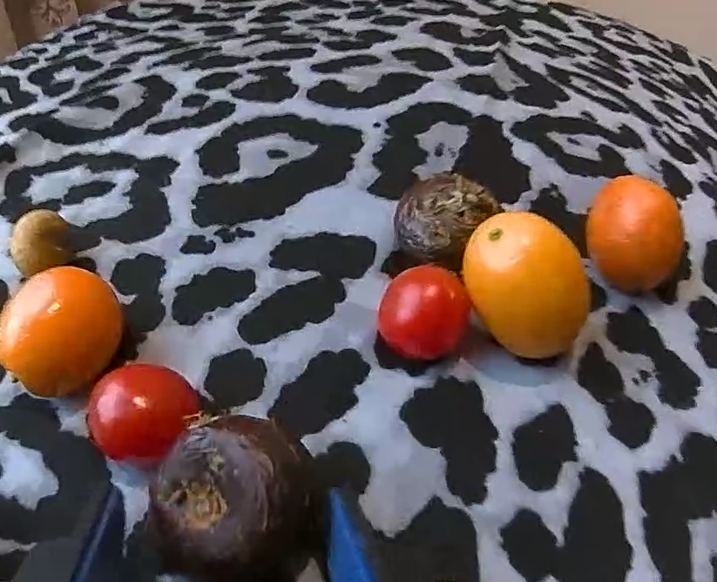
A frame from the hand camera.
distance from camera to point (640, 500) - 131 mm.
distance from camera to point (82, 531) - 84 mm.
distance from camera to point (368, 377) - 156 mm.
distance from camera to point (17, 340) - 131 mm.
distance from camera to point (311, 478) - 116 mm.
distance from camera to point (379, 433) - 144 mm.
